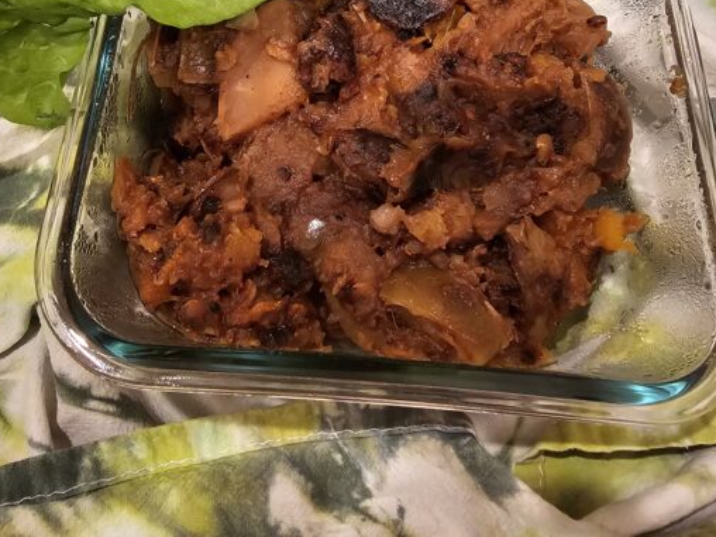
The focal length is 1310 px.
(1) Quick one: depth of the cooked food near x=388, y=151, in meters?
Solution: 0.345m
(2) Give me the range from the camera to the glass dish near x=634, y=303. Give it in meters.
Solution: 0.363m
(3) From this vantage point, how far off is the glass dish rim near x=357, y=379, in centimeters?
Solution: 32.4cm
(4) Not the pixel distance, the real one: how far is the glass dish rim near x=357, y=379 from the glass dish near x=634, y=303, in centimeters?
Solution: 8.7cm
